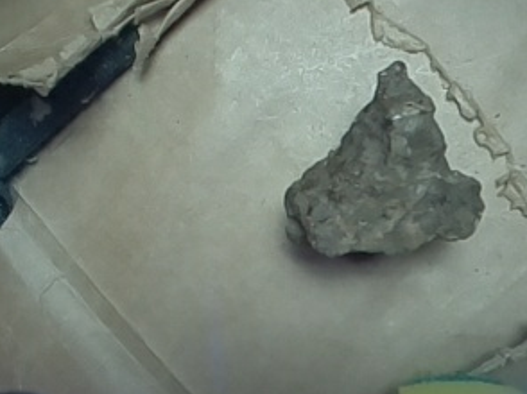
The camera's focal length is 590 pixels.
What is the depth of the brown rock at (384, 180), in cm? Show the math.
Physical span ≈ 2.8 cm
Endpoints: (339, 144), (458, 238)
Apparent span = √((458 - 339)² + (238 - 144)²) = 152 px
Depth = focal length × physical span / apparent span = 590 × 2.8 / 152 = 10.9 cm
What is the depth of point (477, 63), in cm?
13.3
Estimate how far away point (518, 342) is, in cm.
13.1
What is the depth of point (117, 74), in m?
0.135
